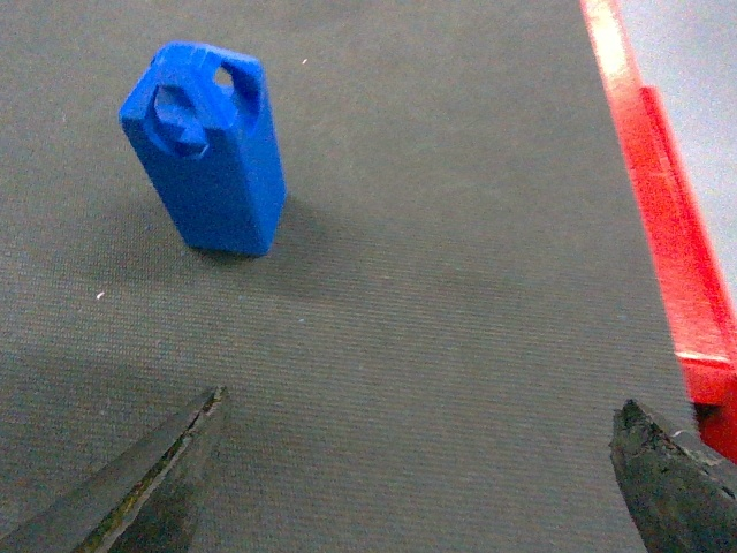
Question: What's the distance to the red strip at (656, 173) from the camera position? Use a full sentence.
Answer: The distance from the camera to the red strip at (656, 173) is 30.1 cm.

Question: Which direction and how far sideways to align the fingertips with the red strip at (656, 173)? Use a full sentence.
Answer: In the left-right direction, the red strip at (656, 173) is displaced from the claw by 17.1 cm right.

